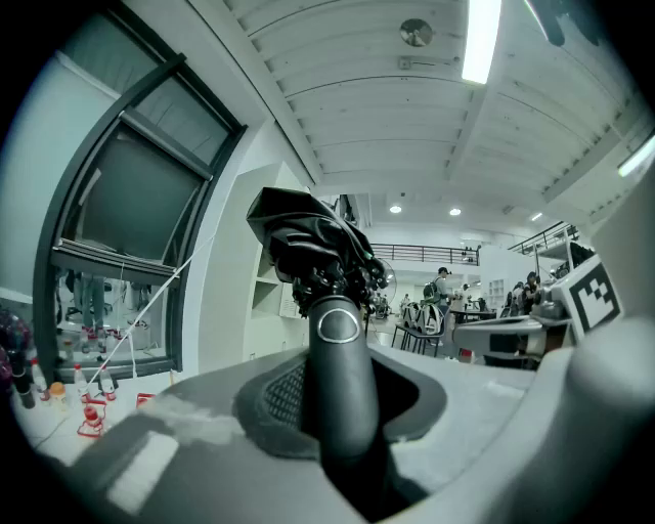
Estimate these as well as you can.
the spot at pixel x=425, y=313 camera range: 181.3 centimetres
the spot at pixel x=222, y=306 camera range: 67.8 centimetres
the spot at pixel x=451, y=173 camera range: 152.7 centimetres
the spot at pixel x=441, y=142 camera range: 125.5 centimetres
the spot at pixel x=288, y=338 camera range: 97.7 centimetres
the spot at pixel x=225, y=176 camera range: 95.7 centimetres
